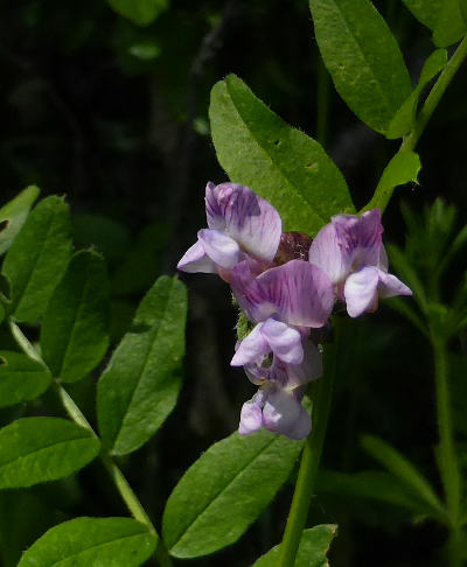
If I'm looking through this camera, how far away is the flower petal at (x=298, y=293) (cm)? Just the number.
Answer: 17.5
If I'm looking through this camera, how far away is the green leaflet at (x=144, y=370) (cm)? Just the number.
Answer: 21.8
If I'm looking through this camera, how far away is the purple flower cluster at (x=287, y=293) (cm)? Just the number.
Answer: 17.6
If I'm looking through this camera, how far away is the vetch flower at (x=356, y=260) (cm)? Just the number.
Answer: 17.7
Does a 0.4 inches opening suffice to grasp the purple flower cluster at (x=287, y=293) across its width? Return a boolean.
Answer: False
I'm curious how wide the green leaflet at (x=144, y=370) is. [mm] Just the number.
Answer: 10
